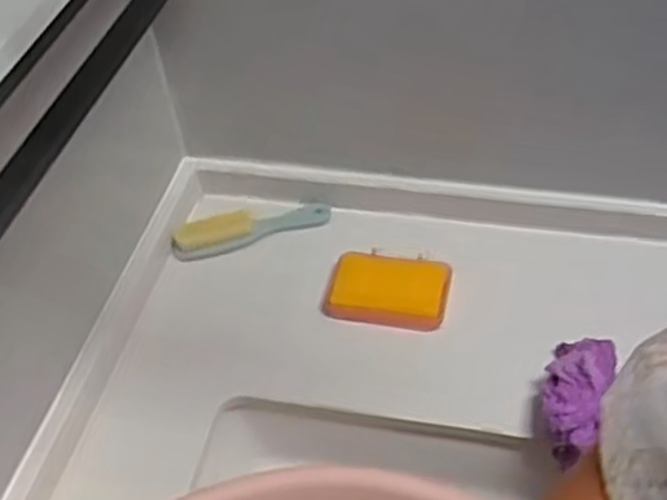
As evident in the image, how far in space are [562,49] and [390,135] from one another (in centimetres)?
21.8

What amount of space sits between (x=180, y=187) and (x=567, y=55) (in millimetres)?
433

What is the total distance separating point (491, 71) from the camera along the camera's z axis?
82.2 centimetres

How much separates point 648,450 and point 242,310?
55.0cm

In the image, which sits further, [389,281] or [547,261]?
[547,261]

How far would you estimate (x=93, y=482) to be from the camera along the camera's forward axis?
0.714 metres

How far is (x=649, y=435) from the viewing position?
40.9cm

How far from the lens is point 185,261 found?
0.859 meters

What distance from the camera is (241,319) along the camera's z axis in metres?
0.895

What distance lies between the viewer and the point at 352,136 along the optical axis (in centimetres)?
91.3

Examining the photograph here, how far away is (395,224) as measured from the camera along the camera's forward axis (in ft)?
2.886

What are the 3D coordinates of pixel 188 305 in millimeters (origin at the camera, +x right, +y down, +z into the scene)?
(-151, 57, 870)

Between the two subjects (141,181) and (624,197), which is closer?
(624,197)

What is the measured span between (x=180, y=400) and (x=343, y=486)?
11.39 inches

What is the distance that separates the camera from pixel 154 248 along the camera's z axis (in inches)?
33.88

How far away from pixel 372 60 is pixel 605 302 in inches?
14.04

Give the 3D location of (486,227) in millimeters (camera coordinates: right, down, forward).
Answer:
(160, -24, 860)

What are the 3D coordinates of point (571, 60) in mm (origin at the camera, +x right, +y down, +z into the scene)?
(221, -176, 755)

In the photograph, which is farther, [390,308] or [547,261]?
[547,261]

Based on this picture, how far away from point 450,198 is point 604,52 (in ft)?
0.681

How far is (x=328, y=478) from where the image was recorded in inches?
21.56
